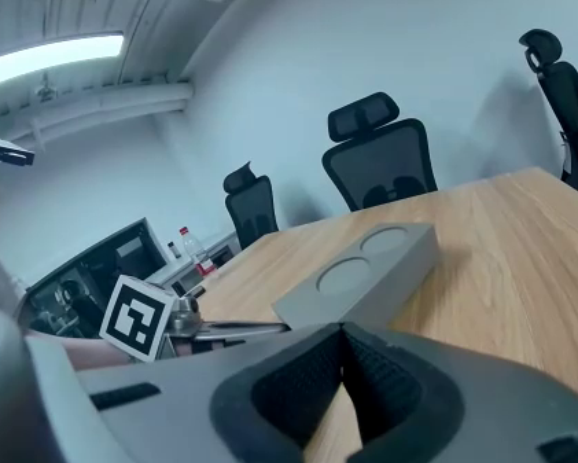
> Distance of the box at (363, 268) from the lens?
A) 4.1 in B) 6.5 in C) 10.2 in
C
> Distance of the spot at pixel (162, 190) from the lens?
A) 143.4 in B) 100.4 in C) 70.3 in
B
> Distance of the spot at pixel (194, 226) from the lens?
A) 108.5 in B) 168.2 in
A
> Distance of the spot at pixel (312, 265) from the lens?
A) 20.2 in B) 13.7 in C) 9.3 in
A
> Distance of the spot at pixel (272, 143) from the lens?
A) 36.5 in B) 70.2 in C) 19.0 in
B
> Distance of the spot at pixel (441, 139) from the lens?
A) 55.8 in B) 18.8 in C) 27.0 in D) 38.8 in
D
